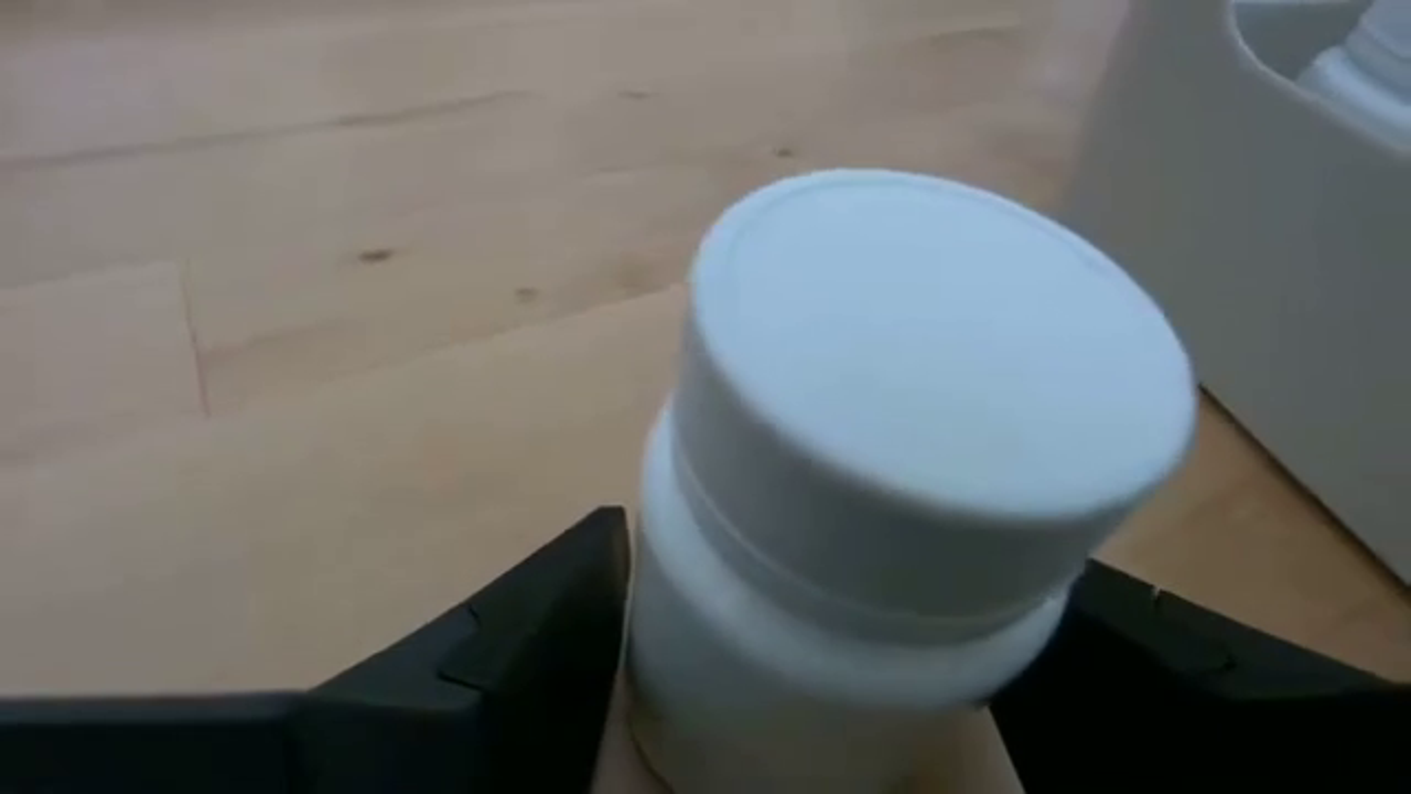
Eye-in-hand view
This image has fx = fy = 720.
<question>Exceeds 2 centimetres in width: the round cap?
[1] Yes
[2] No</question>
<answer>[1] Yes</answer>
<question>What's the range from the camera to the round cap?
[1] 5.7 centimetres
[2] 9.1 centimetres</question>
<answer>[1] 5.7 centimetres</answer>
